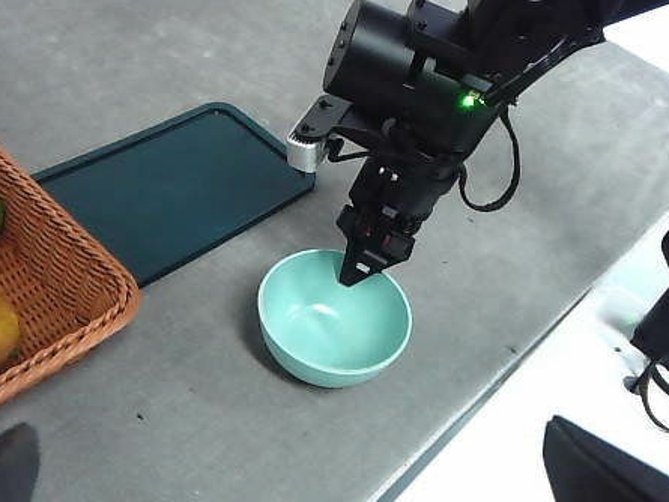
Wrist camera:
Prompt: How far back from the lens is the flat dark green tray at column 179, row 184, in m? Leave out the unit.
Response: 0.660

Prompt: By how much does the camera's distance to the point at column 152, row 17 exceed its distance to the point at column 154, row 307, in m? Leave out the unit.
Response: 0.307

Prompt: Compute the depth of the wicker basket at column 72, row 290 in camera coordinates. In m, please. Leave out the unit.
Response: 0.516

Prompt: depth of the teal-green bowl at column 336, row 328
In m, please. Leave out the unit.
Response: 0.570

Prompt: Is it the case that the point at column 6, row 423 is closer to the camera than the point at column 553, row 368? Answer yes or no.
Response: Yes.

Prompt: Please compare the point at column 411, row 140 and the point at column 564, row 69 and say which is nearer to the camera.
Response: point at column 411, row 140

